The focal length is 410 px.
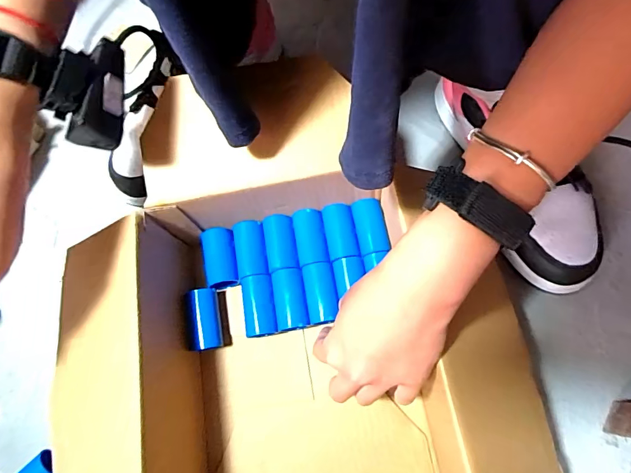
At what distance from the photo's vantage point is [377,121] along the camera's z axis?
0.203 metres

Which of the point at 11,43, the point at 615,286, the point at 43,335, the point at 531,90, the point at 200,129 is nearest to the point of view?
the point at 531,90

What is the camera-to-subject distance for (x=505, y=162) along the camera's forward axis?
0.211 metres

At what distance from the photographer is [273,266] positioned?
0.381 meters

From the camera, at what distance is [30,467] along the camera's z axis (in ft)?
1.147

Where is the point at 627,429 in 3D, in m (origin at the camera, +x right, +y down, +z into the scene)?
(0.249, 0.154, 0.315)

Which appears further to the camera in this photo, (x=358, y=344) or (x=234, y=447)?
(x=234, y=447)

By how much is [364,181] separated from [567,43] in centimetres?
12.3

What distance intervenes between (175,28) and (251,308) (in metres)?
0.236

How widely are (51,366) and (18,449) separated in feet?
0.242

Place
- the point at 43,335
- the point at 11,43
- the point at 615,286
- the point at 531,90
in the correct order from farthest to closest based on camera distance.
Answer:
the point at 43,335
the point at 615,286
the point at 11,43
the point at 531,90

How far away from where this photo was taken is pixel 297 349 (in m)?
0.382

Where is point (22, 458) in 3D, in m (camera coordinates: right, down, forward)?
(-0.262, 0.199, 0.376)

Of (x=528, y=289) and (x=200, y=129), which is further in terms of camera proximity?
(x=528, y=289)

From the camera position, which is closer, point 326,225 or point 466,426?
point 466,426

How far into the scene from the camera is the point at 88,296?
33.9cm

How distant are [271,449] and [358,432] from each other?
76 mm

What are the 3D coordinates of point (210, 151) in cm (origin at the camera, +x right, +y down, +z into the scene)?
(-8.5, -6.9, 33.5)

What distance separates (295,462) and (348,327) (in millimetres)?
156

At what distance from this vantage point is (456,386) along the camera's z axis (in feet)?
0.886

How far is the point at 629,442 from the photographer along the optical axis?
33.9 centimetres

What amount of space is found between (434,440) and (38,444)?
358 mm

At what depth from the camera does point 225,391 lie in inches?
14.64
